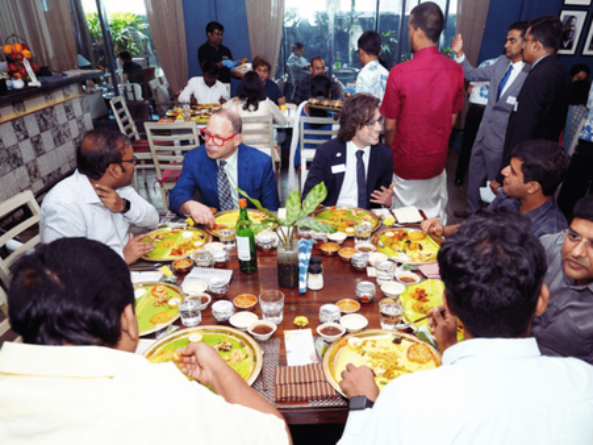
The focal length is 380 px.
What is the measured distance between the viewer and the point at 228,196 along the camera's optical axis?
3052 mm

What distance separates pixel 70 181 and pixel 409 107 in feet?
8.64

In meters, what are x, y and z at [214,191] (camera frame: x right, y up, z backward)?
(-0.63, 0.24, -3.04)

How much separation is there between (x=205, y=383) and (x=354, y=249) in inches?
44.4

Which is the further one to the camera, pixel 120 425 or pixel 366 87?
pixel 366 87

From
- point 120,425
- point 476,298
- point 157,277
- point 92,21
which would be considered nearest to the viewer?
point 120,425

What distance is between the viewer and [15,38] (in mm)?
7950

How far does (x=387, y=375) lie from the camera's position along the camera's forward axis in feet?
4.51

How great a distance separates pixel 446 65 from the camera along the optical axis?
3.20m

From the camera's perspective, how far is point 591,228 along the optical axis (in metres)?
1.41

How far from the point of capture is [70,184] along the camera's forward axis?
2.25 m

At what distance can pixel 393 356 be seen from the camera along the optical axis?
1.45 meters

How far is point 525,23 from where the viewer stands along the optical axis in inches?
157

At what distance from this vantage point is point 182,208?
2.67 metres

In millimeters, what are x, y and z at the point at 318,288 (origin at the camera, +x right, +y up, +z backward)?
(111, -322, -1847)

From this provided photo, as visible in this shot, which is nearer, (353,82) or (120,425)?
(120,425)

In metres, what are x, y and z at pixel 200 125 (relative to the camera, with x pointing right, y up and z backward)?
(-1.24, 1.26, -5.09)

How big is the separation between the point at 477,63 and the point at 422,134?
6006 mm

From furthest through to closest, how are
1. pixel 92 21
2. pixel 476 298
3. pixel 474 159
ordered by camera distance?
pixel 92 21
pixel 474 159
pixel 476 298

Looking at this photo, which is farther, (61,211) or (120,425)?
(61,211)

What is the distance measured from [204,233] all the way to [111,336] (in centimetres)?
142

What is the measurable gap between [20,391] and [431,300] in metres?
1.49
